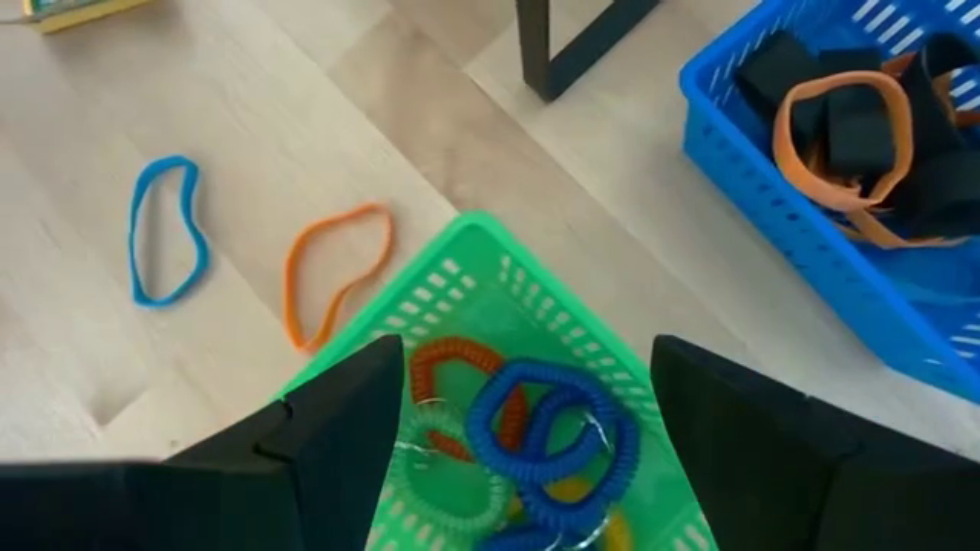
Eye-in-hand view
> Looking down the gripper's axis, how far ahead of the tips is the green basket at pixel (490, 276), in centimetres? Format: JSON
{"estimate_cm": 9.6}
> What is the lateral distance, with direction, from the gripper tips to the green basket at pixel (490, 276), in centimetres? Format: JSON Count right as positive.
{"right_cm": -1.0}
